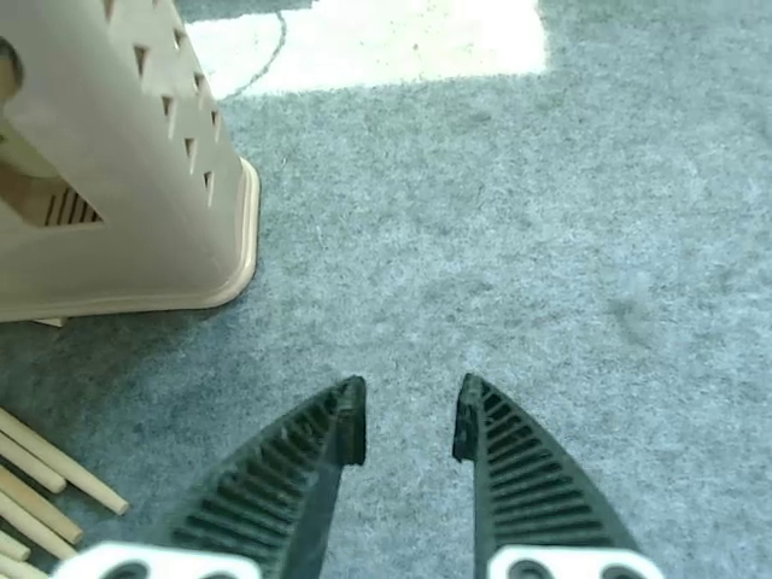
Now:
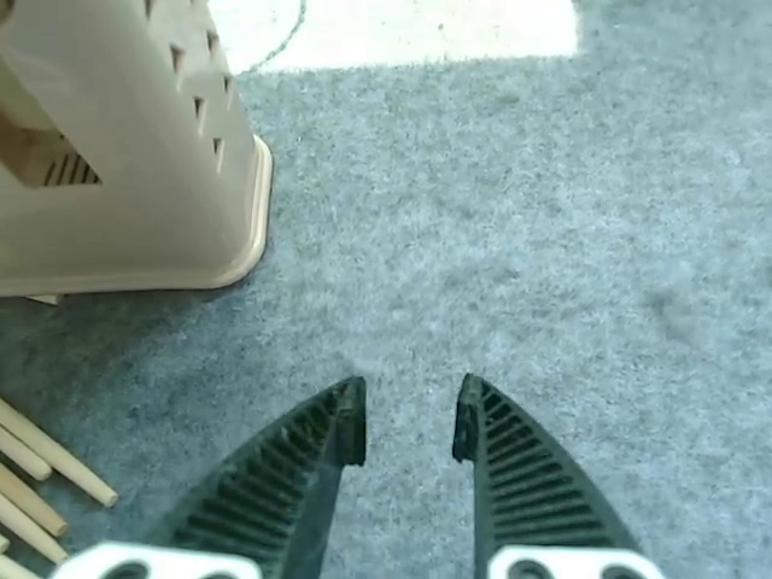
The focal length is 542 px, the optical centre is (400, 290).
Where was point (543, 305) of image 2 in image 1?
[515, 315]
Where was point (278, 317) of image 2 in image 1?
[269, 333]
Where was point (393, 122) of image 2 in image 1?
[373, 142]
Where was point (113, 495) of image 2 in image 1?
[124, 503]
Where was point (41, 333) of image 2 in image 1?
[48, 355]
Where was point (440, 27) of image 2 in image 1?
[415, 46]
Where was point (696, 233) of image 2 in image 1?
[656, 243]
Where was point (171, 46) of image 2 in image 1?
[163, 94]
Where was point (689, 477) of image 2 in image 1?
[648, 470]
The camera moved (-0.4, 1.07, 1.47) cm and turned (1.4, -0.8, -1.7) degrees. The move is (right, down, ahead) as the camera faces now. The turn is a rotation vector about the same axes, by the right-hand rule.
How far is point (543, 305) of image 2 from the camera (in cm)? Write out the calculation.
In image 1: (515, 315)
Lens distortion: small
Without the rotation = (515, 315) rotated by (-1.4, 0.8, 1.7) degrees = (522, 332)
Shift in y = 332 − 305 = 27 px
Pixels from centre = 332 − 290 = 42 px
Depth = (focal length × move down − pixels from centre × move ahead) / shift = (542 × 1.07 − 42 × 1.47) / 27 = (579.94 − 61.74) / 27 = 518.2 / 27 = 19.2 cm
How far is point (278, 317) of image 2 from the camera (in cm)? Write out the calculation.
In image 1: (269, 333)
Lens distortion: small
Without the rotation = (269, 333) rotated by (-1.4, 0.8, 1.7) degrees = (275, 342)
Shift in y = 342 − 317 = 25 px
Pixels from centre = 342 − 290 = 52 px
Depth = (focal length × move down − pixels from centre × move ahead) / shift = (542 × 1.07 − 52 × 1.47) / 25 = (579.94 − 76.44) / 25 = 503.5 / 25 = 20.1 cm
